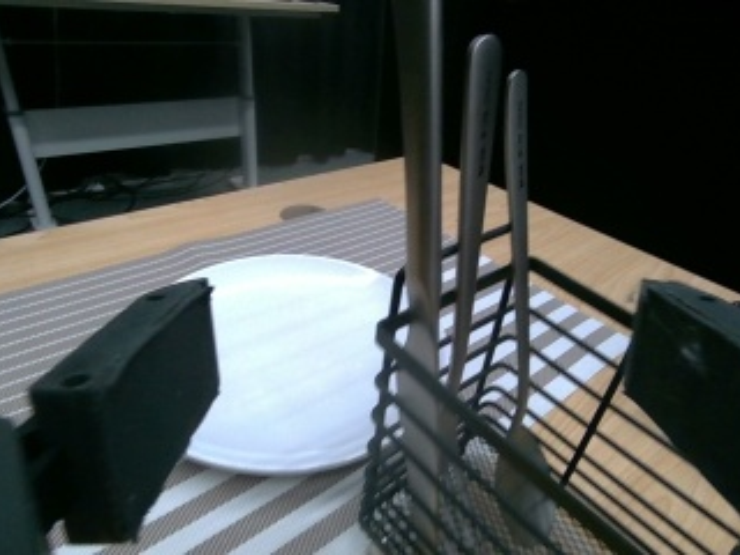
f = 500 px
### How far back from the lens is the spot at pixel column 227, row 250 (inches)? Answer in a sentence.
In camera coordinates, the spot at pixel column 227, row 250 has a depth of 17.0 inches.

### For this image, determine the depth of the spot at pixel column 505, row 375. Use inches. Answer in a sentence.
The estimated depth of the spot at pixel column 505, row 375 from the camera is 13.0 inches.

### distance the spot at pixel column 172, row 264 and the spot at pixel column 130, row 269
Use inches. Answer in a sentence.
The 3D distance between the spot at pixel column 172, row 264 and the spot at pixel column 130, row 269 comes to 1.2 inches.

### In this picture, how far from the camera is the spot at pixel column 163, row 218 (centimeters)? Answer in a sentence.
Looking through the camera, the spot at pixel column 163, row 218 is about 47.4 centimeters away.

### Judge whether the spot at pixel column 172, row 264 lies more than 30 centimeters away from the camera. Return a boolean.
true

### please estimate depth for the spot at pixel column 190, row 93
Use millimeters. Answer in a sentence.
Measured from the camera, the spot at pixel column 190, row 93 is 1917 millimeters away.

